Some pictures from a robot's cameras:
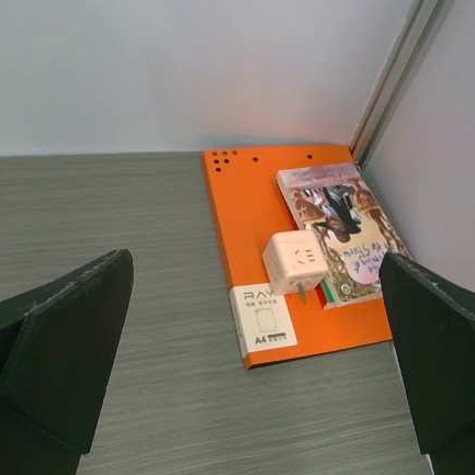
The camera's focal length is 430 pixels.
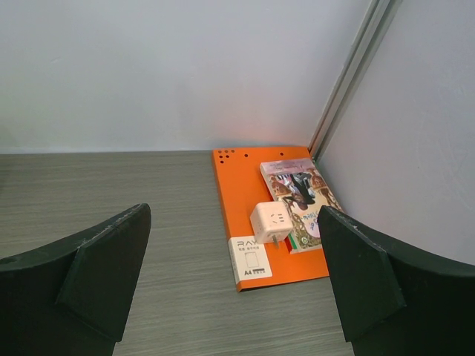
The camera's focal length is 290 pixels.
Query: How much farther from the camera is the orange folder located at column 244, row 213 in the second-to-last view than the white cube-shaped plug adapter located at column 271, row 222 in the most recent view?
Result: 0.076 metres
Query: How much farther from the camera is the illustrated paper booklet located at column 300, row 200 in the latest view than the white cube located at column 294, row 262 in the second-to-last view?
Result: 0.094 metres
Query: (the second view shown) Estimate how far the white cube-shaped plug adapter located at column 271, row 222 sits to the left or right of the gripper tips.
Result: 0.058 metres to the right
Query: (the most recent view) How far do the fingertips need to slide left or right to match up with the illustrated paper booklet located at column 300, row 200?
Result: 0.125 metres to the right
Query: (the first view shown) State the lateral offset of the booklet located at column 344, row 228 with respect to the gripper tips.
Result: 0.107 metres to the right
